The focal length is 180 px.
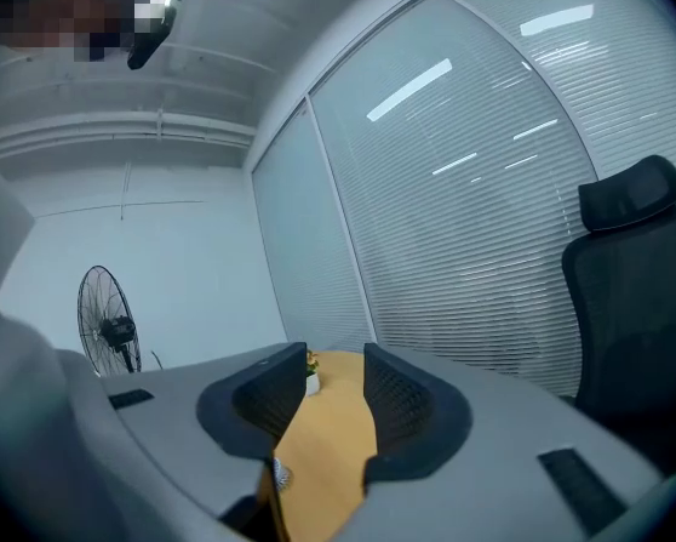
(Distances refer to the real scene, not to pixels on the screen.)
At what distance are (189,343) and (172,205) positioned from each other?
1405 mm

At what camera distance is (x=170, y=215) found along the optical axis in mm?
1426

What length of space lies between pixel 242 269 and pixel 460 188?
196.3 cm

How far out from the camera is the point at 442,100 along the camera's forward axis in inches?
20.60

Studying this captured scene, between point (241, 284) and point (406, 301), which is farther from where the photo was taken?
point (241, 284)

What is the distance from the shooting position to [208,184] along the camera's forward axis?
1738 millimetres

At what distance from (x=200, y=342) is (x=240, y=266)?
857mm

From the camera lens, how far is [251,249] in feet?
6.331

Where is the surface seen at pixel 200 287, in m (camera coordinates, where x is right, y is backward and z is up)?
(-1.318, -1.523, -0.187)

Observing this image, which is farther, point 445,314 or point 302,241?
point 302,241

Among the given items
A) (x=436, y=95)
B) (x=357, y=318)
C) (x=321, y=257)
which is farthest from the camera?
(x=321, y=257)

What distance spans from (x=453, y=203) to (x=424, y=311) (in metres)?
0.484

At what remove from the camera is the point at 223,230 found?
1.769m

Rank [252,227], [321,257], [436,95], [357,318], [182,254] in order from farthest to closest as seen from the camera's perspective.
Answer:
[252,227] > [182,254] > [321,257] > [357,318] > [436,95]

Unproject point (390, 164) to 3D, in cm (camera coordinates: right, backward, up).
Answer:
(25.5, -77.0, 50.5)

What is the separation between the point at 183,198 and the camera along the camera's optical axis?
1.532m

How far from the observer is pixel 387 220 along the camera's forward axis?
0.847 m

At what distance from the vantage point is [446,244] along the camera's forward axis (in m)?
0.680

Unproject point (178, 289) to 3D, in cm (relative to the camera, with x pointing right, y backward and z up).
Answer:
(-148.1, -139.2, -20.1)

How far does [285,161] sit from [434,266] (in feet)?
4.572

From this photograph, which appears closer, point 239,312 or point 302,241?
point 302,241

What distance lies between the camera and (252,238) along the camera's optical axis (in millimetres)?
1955

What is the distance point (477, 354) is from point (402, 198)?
764 mm
